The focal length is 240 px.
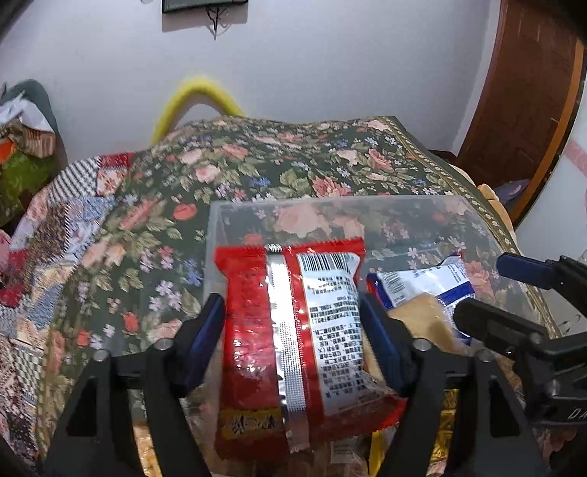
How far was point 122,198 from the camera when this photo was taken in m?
0.287

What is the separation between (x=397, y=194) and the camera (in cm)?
31.4

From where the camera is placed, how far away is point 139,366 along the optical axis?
61mm

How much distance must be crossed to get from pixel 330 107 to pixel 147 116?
1.039 metres

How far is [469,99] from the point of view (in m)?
1.352

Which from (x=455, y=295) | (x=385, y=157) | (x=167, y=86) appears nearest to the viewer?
(x=455, y=295)

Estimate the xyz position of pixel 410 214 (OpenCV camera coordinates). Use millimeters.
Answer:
(115, -24, 212)

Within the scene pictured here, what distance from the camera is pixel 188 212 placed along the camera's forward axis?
0.247 m

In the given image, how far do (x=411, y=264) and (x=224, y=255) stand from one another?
20.4 centimetres

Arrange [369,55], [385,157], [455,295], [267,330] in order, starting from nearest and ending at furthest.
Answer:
[267,330] → [455,295] → [385,157] → [369,55]

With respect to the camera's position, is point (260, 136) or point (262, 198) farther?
point (260, 136)

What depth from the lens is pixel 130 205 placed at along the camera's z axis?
276 mm

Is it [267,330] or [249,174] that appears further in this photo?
[249,174]

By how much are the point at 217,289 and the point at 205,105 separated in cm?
122.8

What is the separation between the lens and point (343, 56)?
39.49 inches

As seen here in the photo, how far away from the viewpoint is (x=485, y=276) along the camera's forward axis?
0.721 feet

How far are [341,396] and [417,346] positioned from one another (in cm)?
3.5

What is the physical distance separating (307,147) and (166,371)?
0.450 metres

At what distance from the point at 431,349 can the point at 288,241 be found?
14.4cm

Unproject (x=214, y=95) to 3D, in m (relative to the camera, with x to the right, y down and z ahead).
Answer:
(-0.406, -0.731, 1.008)

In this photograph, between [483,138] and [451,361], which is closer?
[451,361]

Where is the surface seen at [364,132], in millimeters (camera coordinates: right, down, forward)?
(151, -226, 452)

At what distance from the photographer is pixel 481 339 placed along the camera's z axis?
7.4 cm
